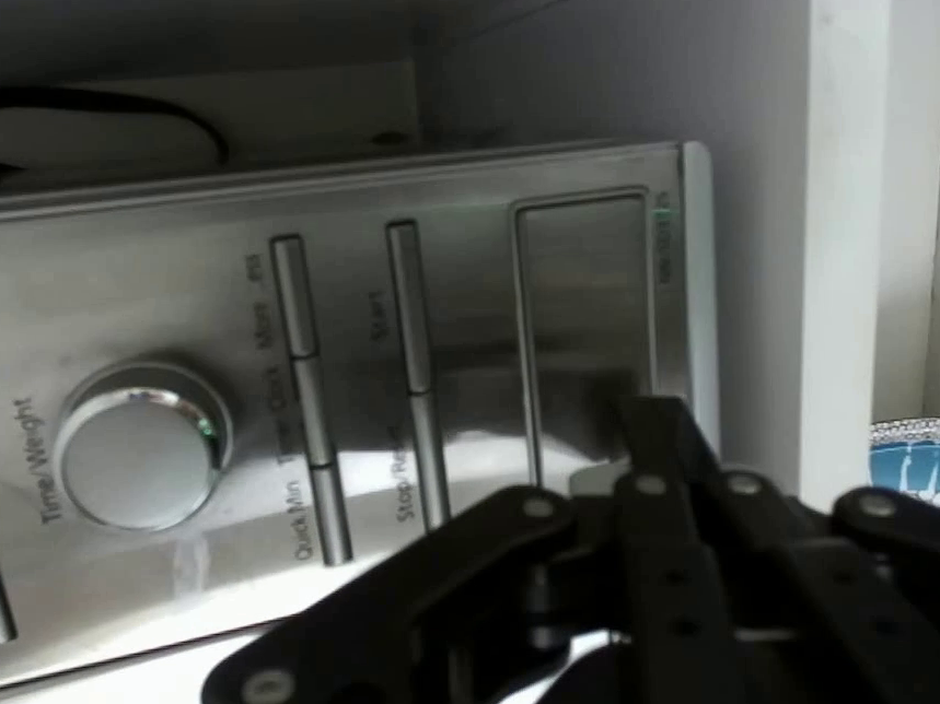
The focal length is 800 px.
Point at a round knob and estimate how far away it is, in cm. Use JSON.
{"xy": [143, 429], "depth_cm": 13.5}
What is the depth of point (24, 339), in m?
0.137
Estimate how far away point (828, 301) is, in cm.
17.3
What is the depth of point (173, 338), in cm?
14.3
